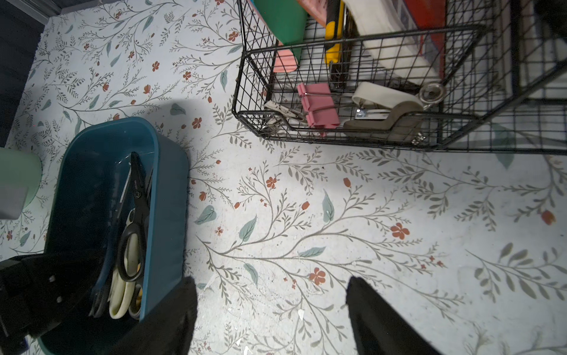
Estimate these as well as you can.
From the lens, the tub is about 9 inches away.
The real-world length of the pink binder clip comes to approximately 2 inches.
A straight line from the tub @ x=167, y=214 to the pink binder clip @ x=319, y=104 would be 8 inches long.
